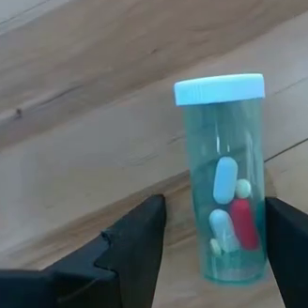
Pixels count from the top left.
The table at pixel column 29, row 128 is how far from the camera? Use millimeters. Looks like 123mm.
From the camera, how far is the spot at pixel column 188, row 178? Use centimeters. Roughly 11.9cm.
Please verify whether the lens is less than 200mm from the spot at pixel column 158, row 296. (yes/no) Yes.
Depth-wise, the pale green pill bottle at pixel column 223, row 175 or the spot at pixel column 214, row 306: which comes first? The pale green pill bottle at pixel column 223, row 175 is the nearer one.
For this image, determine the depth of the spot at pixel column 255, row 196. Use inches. It's 4.0in away.
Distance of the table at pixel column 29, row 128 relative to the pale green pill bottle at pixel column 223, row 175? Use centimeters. About 7.6cm.
